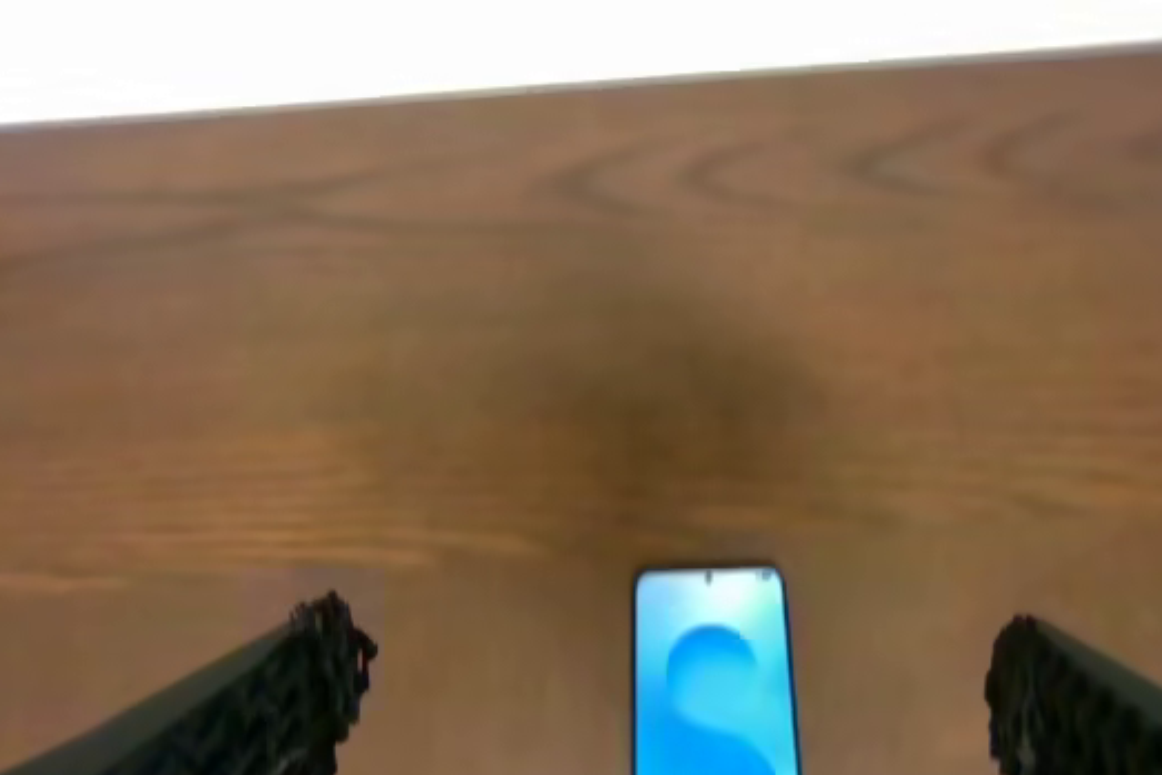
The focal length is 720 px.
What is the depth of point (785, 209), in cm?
47.2
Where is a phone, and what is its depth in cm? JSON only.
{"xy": [716, 707], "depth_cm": 33.0}
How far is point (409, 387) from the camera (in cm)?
42.2
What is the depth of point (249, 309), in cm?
45.2
